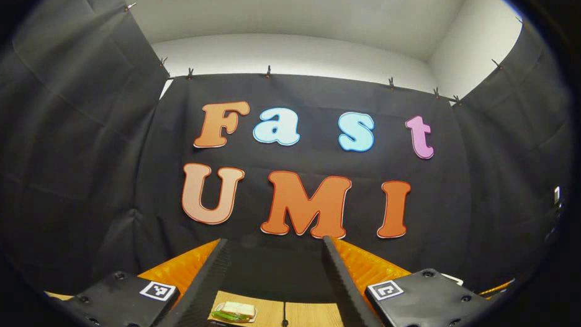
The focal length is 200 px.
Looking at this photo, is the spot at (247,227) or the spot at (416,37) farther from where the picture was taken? the spot at (416,37)
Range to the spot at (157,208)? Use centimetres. 87.6 centimeters
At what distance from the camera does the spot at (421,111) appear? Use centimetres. 94.9 centimeters
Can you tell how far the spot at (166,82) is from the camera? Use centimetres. 130.8 centimeters
